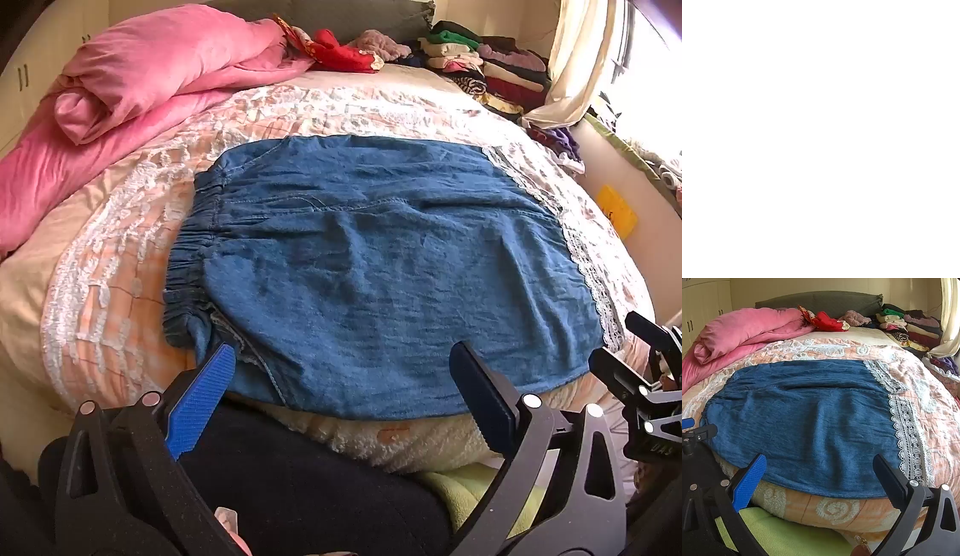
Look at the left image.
Query: Where along the depth axis is the gathered elastic waistband at pixel 187,274, counting from the camera?
Result: around 16.9 centimetres
Query: what depth is the spot at 209,255 at
Result: around 17.9 centimetres
Query: If I'm looking through this camera, how far away is the spot at 252,420?
Result: around 14.6 centimetres
Query: Estimate the distance from the camera to the spot at 302,483.
Result: around 11.4 centimetres
Query: Need depth of the spot at 391,335 from the camera.
Result: around 18.0 centimetres
